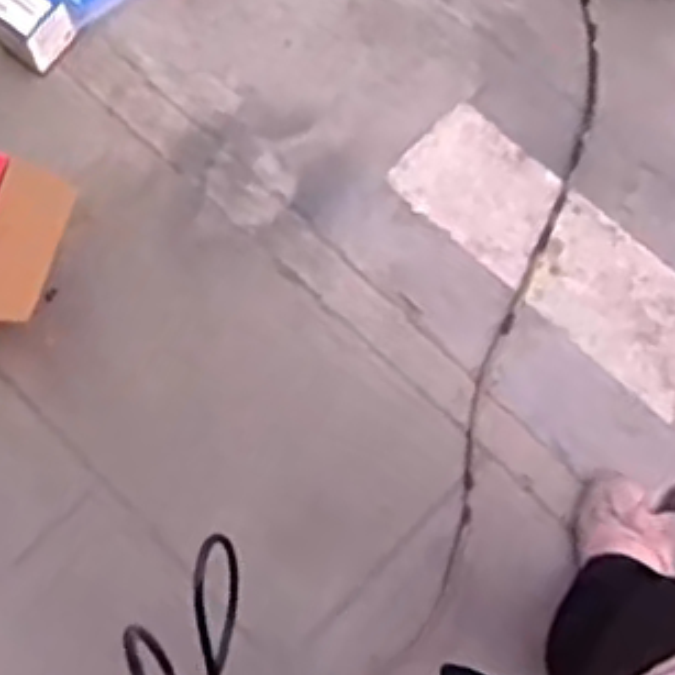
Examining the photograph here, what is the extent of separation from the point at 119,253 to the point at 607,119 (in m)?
0.61

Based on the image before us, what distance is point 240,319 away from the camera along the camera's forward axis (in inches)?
55.93

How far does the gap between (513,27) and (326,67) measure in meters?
0.24

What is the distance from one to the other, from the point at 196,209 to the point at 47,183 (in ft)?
0.66

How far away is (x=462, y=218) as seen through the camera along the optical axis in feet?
4.82

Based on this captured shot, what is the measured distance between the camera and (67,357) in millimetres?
1395

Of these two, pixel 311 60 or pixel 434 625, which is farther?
pixel 311 60

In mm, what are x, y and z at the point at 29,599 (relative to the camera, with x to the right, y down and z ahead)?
(-335, 285, 1330)

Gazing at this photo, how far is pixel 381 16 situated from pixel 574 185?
1.053ft

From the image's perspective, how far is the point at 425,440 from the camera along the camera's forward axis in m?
1.39

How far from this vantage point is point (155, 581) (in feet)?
4.39

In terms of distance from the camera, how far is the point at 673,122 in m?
1.51

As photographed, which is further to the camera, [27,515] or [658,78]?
[658,78]

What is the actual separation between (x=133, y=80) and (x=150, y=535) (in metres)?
0.56

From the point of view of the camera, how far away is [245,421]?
1.38 meters

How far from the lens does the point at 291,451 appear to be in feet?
4.53

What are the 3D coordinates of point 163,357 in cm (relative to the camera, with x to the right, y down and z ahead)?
(-19.9, 2.3, 139.9)

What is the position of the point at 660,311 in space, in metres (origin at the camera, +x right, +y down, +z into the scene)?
(0.363, -0.032, 1.443)

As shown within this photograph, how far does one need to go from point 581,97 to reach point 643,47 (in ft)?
0.33

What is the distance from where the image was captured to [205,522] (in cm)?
134.8
